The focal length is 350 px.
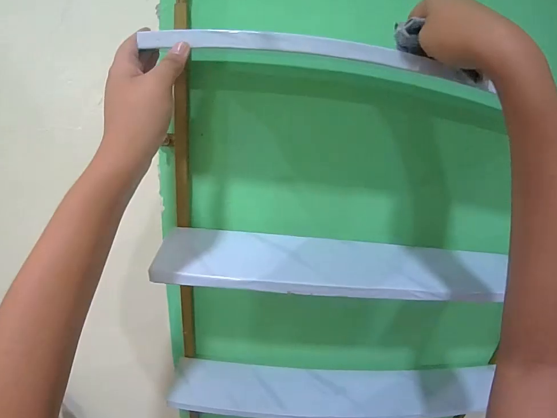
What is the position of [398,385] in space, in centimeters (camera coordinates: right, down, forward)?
(20.6, 27.8, 50.1)

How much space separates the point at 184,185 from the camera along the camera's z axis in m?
0.423

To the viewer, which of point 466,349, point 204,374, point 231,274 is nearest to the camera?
point 231,274

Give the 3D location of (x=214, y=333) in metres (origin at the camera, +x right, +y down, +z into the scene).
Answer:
(-0.097, 0.195, 0.524)

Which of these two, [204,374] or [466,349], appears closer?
[204,374]

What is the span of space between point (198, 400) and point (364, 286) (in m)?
0.284

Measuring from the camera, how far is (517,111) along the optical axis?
17.3cm

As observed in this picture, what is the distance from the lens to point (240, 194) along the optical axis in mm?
447

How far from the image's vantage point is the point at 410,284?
0.373 metres

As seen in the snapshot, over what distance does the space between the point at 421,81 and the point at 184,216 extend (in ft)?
1.163

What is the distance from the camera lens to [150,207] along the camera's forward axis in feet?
1.706

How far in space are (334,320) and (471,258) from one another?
23.1 cm

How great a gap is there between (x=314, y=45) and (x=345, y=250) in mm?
242

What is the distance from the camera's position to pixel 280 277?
0.362 m

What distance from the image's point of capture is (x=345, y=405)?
1.515 ft

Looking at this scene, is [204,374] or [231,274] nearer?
[231,274]

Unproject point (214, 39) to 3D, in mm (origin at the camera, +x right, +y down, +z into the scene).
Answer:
(-50, -148, 276)

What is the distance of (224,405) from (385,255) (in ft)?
0.981

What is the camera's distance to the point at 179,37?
0.273 m

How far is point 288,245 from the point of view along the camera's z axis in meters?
0.417

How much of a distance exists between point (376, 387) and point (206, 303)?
12.05 inches

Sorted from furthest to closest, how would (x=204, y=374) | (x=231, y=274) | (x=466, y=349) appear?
(x=466, y=349), (x=204, y=374), (x=231, y=274)
